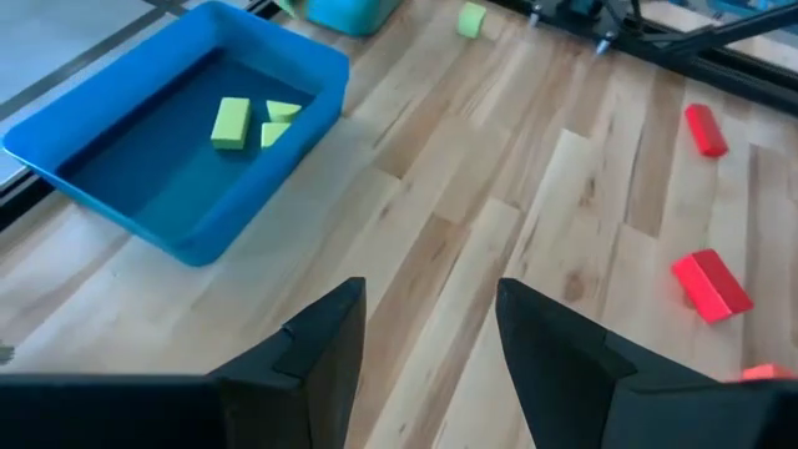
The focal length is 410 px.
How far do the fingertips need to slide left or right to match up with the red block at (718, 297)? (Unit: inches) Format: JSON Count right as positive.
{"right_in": 10.8}
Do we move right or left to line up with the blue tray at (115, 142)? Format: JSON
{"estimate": "left"}
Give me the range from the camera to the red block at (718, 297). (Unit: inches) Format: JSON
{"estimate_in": 14.1}
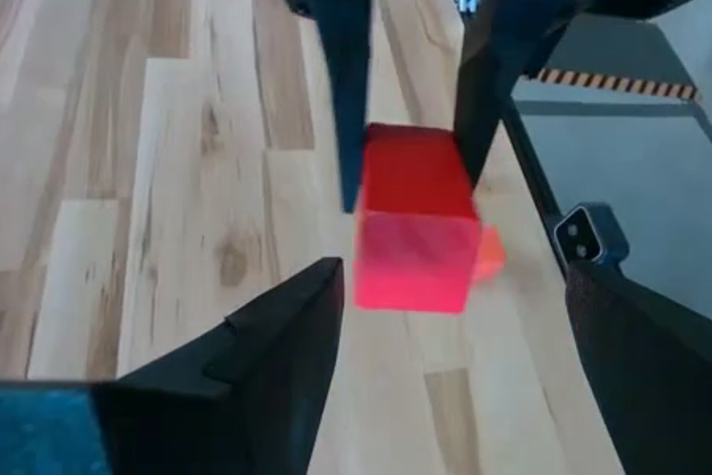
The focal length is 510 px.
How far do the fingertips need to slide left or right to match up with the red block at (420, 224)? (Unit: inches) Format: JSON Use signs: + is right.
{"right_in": -0.4}
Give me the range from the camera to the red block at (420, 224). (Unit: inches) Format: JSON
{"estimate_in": 4.6}
